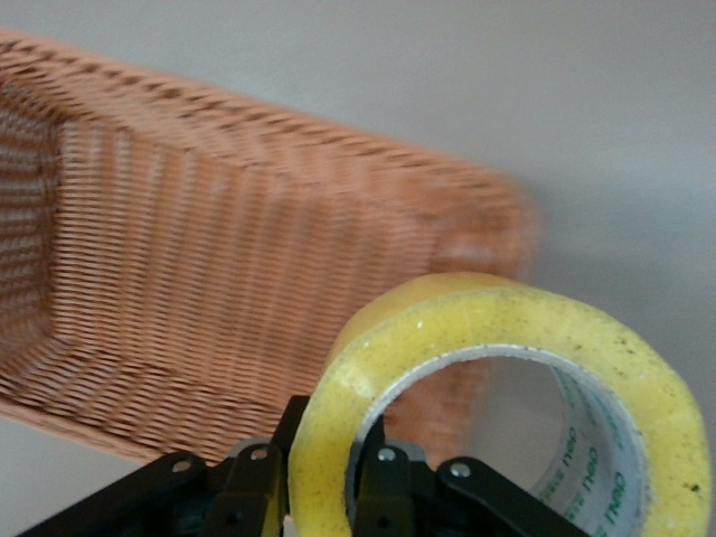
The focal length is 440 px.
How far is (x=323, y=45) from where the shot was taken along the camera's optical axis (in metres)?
0.272

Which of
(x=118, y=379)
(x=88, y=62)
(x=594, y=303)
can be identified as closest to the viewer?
(x=88, y=62)

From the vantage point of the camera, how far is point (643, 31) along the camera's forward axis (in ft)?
0.817

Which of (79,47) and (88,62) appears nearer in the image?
(88,62)

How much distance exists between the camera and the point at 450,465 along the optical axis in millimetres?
112

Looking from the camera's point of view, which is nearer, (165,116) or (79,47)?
(165,116)

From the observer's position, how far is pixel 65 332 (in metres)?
0.346

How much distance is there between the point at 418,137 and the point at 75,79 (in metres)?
0.203

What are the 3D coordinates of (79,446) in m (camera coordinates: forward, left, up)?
(0.377, 0.247, -0.152)

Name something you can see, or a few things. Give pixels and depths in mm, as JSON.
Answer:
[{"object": "tape", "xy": [625, 369], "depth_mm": 110}, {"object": "basket", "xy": [224, 281], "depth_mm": 317}]

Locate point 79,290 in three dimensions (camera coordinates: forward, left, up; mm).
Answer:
(335, 219, -13)

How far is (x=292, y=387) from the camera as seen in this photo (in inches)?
13.03

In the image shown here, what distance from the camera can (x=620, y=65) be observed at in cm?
25.4

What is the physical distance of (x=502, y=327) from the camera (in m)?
0.112

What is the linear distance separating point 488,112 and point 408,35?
0.068 meters

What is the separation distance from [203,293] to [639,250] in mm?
302

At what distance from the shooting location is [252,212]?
0.990 feet

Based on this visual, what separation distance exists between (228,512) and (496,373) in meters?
0.255
